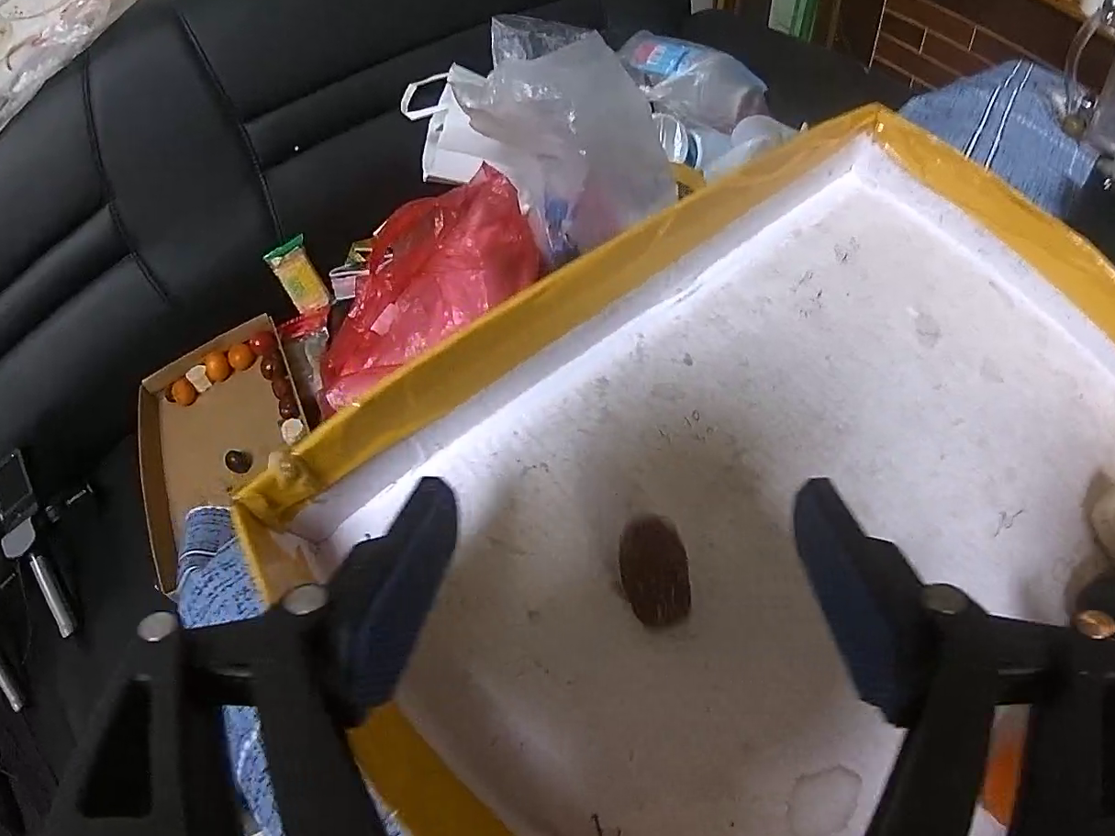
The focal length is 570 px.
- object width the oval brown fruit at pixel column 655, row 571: 20 millimetres
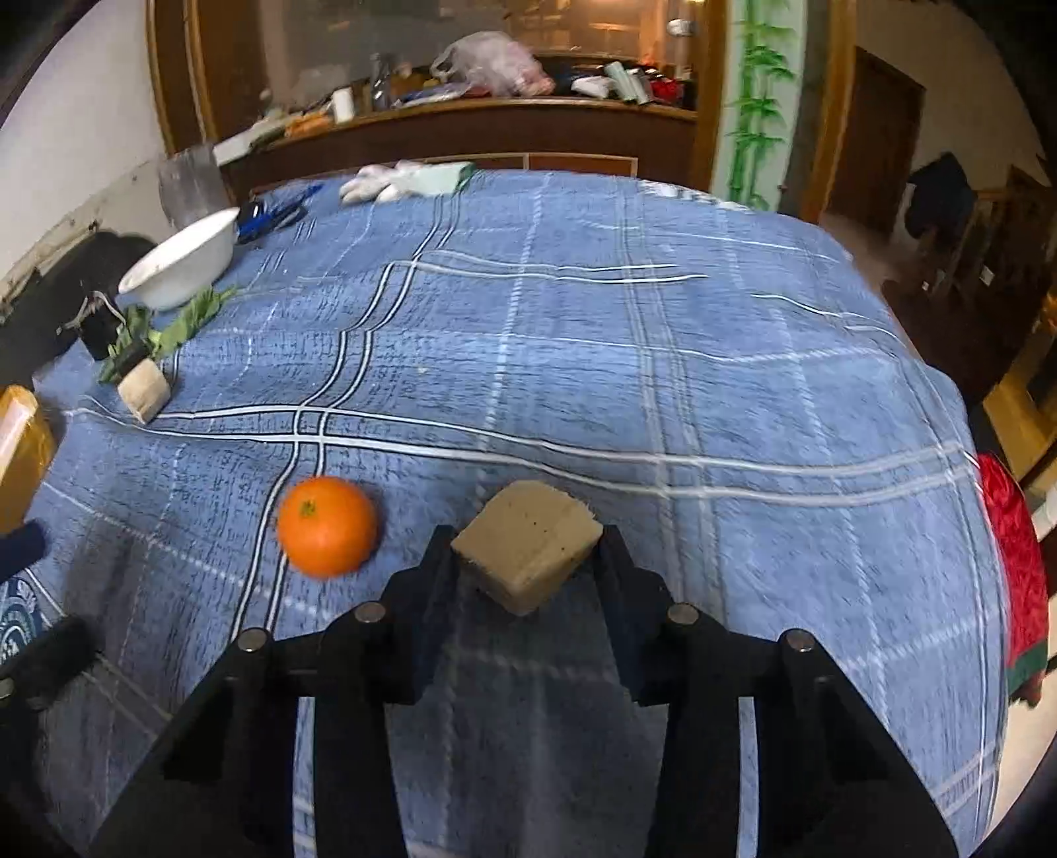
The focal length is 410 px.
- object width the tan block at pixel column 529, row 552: 34 millimetres
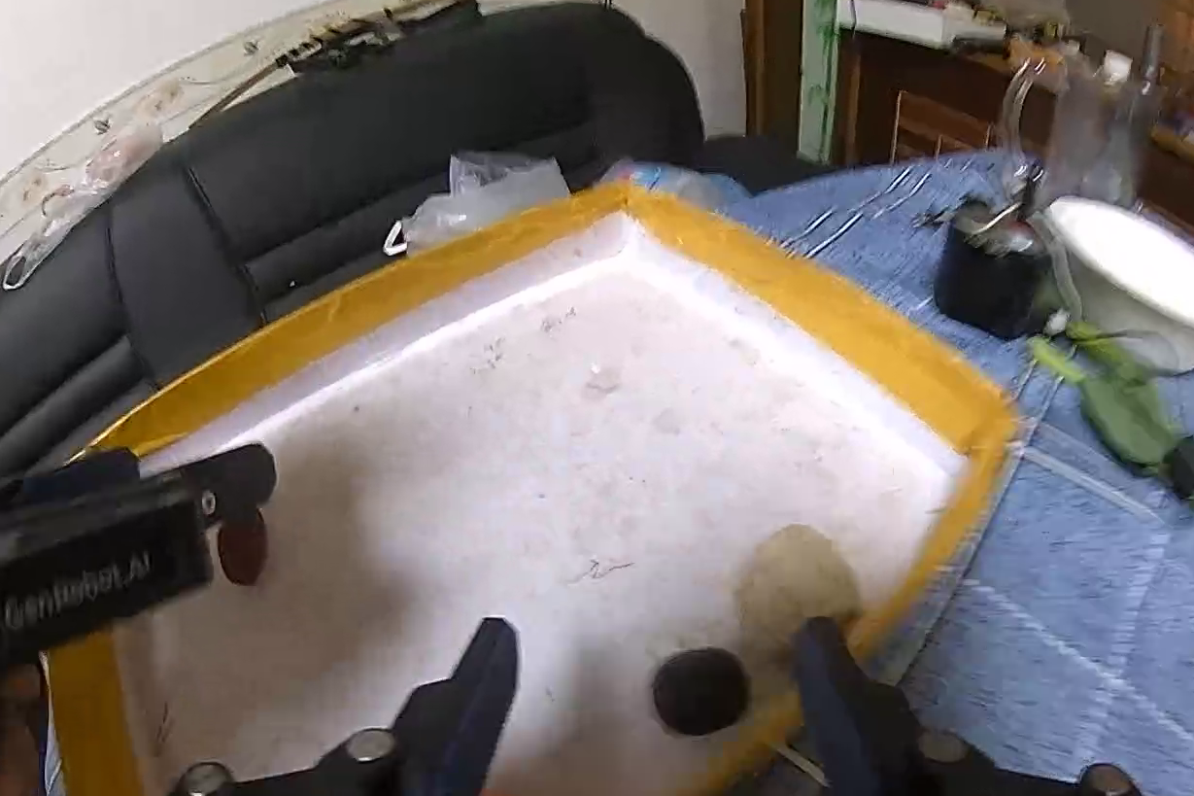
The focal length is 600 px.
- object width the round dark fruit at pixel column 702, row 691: 26 millimetres
